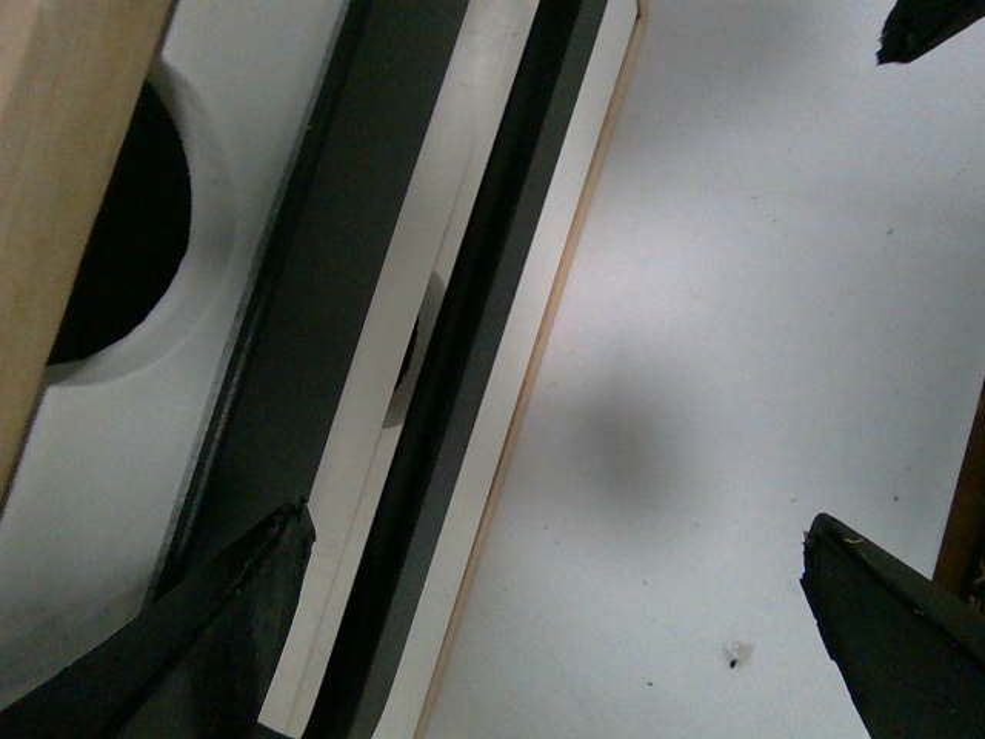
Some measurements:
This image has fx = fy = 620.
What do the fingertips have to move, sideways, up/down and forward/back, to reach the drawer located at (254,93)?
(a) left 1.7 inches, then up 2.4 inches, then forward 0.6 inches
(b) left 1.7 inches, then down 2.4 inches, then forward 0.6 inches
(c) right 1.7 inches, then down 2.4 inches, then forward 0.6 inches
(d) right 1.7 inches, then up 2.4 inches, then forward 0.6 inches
a
